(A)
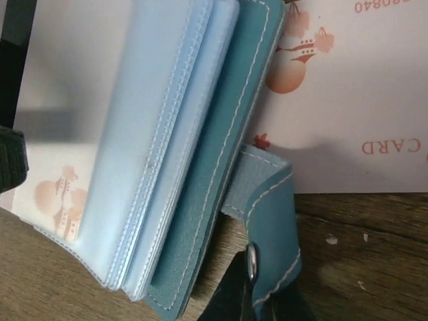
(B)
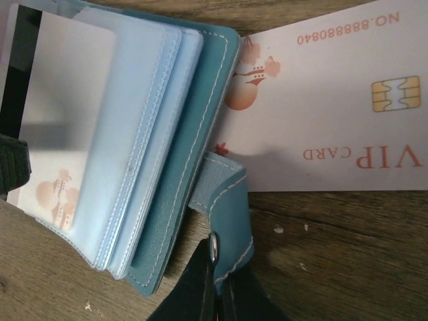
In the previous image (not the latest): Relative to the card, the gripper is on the left.
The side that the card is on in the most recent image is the right.
